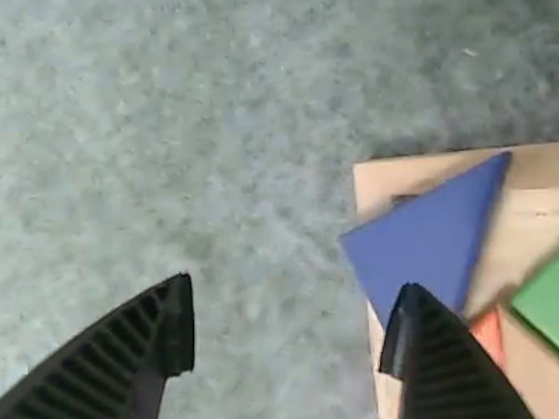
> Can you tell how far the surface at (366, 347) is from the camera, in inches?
8.9 in
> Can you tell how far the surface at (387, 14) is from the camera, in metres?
0.189 m
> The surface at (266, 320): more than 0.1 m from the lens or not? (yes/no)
Yes
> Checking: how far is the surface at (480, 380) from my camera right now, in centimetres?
10.2 cm
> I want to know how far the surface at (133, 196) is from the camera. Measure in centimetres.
27.8 cm
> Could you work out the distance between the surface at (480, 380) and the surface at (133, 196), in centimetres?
20.2 cm
